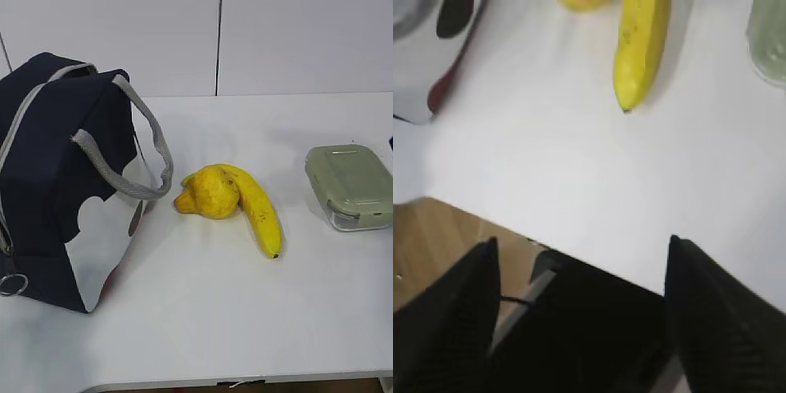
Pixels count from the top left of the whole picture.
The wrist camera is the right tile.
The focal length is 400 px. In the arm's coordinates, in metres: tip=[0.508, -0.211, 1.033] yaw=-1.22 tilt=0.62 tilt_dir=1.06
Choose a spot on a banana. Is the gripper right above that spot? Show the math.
Banana: pixel (639, 46)
Where the gripper would land: (691, 218)
Gap right in the picture: about -0.030 m
Gap up in the picture: about 0.130 m
Picture right, in the arm's axes = (cos(yaw), sin(yaw)) = (cos(-1.22), sin(-1.22)) = (0.344, -0.939)
Picture up, in the arm's axes = (-sin(yaw), cos(yaw)) = (0.939, 0.344)
Move = gap right * picture right + gap up * picture up = -0.030 * (0.344, -0.939) + 0.130 * (0.939, 0.344) = (0.112, 0.073) m
Goal = tip + move = (0.508, -0.211) + (0.112, 0.073) = (0.620, -0.138) m
Length of the move = sqrt(0.112^2 + 0.073^2) = 0.134 m
Lined up (within 0.02 m)? 0.134 >= 0.02, so no
